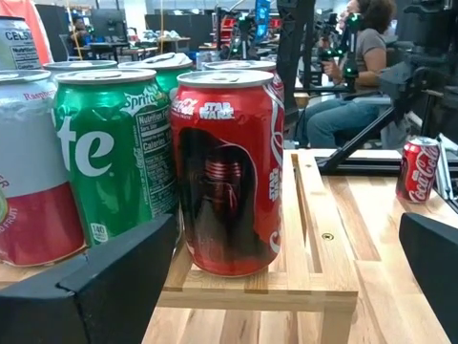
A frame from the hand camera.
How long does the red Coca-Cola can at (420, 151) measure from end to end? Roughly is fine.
13 centimeters

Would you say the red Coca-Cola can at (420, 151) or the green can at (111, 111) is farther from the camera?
the red Coca-Cola can

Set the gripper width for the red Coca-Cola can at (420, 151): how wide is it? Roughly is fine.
6 centimeters

